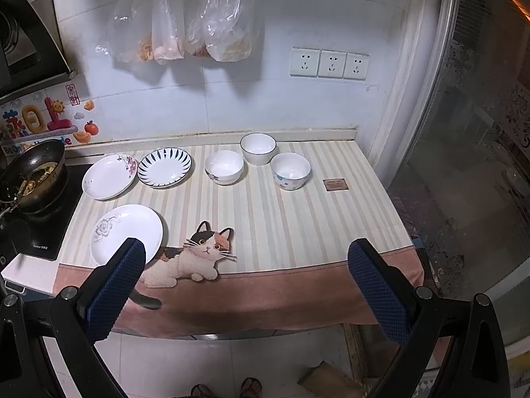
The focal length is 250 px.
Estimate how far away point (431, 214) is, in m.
0.589
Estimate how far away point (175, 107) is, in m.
0.750
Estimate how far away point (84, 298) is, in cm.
6.4
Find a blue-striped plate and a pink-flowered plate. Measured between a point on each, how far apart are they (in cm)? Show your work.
Blue-striped plate: at (165, 166), depth ≈ 76.8 cm
Pink-flowered plate: at (110, 176), depth ≈ 73.7 cm
Difference in the image plane ≈ 19.6 cm
Depth difference = 76.8 − 73.7 = 3.1 cm
Straight-line distance = √(difference in the image plane² + depth difference²) = √(19.6² + 3.1²) = 19.8 cm
